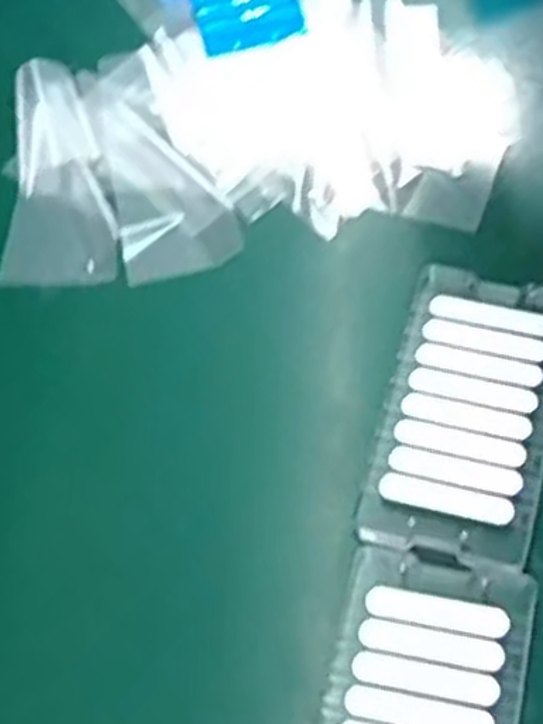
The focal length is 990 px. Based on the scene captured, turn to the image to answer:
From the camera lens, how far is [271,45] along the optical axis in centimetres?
51.2

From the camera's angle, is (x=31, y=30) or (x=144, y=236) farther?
(x=31, y=30)

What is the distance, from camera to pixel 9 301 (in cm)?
45.7

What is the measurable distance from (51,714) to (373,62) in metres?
0.34

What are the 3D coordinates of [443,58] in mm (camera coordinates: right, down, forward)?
(84, -148, 481)

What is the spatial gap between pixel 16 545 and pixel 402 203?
0.23 metres

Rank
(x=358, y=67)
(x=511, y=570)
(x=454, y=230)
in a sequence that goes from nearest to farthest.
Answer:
1. (x=511, y=570)
2. (x=454, y=230)
3. (x=358, y=67)

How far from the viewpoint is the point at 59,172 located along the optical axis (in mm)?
485

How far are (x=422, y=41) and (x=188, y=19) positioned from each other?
0.404ft

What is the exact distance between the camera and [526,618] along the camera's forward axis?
0.35 metres

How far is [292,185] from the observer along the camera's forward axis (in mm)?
465

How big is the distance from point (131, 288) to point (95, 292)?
0.64 inches

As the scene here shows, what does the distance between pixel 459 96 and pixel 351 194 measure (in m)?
0.08

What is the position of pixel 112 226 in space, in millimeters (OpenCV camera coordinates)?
(-72, -62, 465)

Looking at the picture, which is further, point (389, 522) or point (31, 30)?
point (31, 30)

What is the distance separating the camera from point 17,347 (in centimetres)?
44.9

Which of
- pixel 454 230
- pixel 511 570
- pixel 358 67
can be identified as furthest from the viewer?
pixel 358 67

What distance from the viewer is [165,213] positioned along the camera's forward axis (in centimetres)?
46.2

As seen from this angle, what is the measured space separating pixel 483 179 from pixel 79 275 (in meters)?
0.19

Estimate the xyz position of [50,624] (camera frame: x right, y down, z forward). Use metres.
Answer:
(-0.093, 0.111, 0.424)

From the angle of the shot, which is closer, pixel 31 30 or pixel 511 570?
pixel 511 570

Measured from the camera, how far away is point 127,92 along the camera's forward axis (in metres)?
0.50

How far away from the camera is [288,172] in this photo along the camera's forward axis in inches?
18.55
